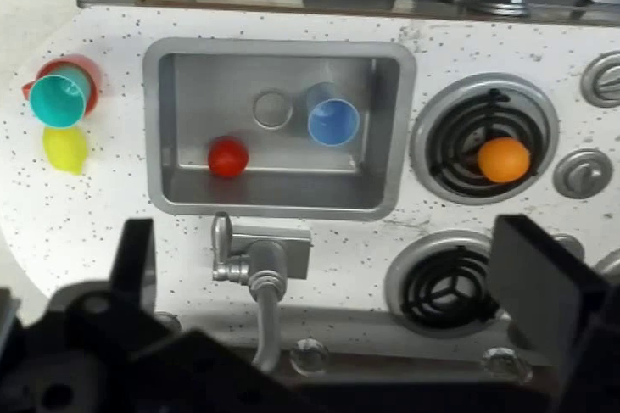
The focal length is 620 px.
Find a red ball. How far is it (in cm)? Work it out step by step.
Pixel: (229, 158)
Edge pixels: (228, 136), (228, 178)
Span in pixels = 178 - 136 = 42 px
Real span: about 4.4 cm
Depth = focal length * real span / span in pixels = 620 * 4.4 / 42 = 65.0 cm
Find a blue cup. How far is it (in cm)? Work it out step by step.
Pixel: (331, 111)
Edge pixels: (308, 115), (359, 113)
Span in pixels = sqrt((359 - 308)^2 + (115 - 113)^2) = 51 px
Real span: about 4.7 cm
Depth = focal length * real span / span in pixels = 620 * 4.7 / 51 = 57.1 cm
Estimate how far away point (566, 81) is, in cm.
54.4
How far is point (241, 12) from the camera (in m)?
0.56
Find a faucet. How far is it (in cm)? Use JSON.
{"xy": [255, 268], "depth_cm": 57.3}
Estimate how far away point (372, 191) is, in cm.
61.4
